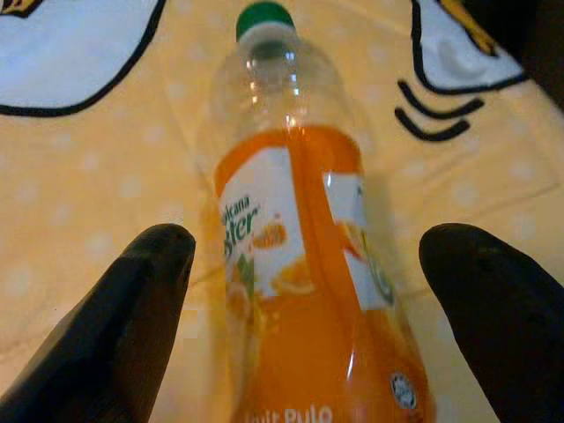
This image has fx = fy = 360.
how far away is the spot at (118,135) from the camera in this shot Approximately 6.8 inches.
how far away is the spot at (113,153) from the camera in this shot Approximately 6.6 inches.
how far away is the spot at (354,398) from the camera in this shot Approximately 3.2 inches.
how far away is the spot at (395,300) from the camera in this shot Approximately 4.3 inches.
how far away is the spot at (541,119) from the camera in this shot Approximately 7.0 inches.
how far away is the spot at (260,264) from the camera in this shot Approximately 4.0 inches.
